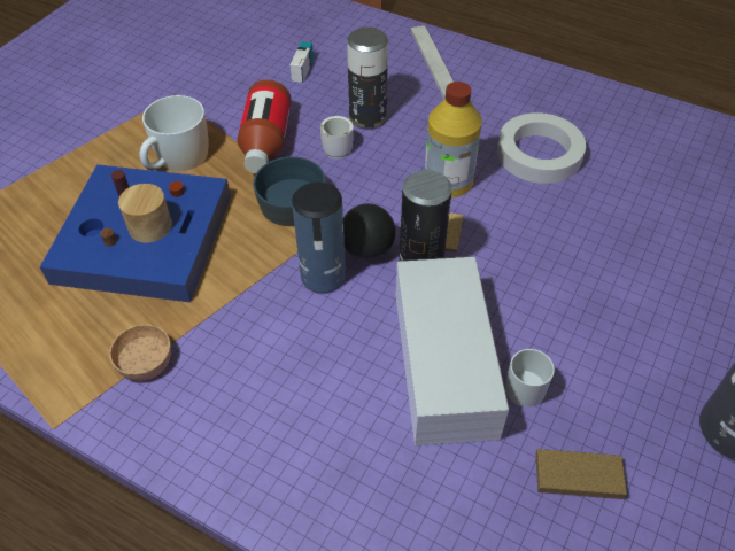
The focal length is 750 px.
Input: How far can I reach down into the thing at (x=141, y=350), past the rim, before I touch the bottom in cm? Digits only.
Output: 1.8
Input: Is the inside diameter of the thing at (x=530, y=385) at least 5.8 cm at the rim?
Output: nope
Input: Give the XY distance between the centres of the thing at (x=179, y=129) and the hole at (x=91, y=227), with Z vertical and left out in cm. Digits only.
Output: 18.3
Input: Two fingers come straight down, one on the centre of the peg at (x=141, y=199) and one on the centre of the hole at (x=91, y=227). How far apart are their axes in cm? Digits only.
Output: 7.1
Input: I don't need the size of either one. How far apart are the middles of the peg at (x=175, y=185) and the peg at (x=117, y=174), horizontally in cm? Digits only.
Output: 6.1
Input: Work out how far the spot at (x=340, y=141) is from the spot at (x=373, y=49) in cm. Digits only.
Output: 12.5
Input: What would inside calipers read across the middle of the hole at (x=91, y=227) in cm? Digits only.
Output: 2.9
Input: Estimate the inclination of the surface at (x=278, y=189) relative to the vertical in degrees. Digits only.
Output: 89
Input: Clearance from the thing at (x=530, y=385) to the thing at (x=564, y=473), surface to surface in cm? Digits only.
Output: 5.3
